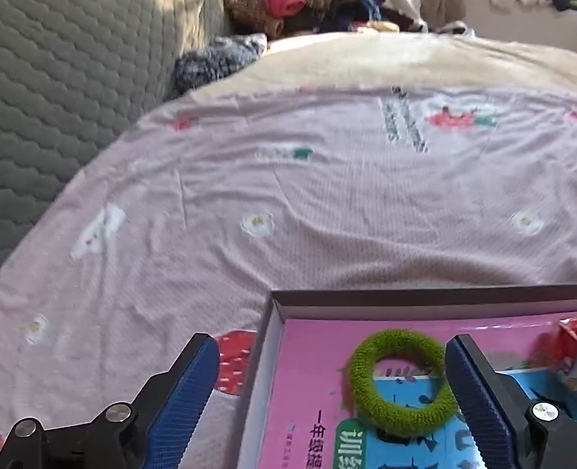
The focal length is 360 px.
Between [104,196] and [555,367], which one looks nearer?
[555,367]

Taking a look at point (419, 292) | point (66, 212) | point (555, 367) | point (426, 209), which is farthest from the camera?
point (66, 212)

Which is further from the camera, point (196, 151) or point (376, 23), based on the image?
point (376, 23)

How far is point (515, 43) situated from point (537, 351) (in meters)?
1.306

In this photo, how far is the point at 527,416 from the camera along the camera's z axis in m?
0.063

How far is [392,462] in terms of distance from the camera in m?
0.180

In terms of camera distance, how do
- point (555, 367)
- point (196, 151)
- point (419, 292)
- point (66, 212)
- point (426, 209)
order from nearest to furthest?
point (555, 367), point (419, 292), point (426, 209), point (66, 212), point (196, 151)

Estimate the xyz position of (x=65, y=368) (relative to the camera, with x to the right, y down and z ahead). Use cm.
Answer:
(-20.7, 11.7, 26.4)

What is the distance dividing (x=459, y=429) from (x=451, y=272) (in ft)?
0.423

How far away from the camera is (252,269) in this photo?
1.052 ft

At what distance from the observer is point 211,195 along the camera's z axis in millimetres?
417

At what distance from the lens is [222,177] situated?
446 mm

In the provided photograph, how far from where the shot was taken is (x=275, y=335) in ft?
0.841

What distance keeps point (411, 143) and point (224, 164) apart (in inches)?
9.88

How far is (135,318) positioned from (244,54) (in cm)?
94.2

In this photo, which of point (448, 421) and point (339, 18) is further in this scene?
point (339, 18)

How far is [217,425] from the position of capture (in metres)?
0.221

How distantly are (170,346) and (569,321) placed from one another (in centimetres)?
29.9

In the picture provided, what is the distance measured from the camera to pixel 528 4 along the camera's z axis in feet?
5.536

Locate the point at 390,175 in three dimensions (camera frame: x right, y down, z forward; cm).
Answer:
(11.3, -6.7, 38.6)

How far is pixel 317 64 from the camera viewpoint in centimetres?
88.6

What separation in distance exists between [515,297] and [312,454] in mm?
184

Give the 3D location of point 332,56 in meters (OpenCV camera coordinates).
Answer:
(0.115, -0.525, 0.960)
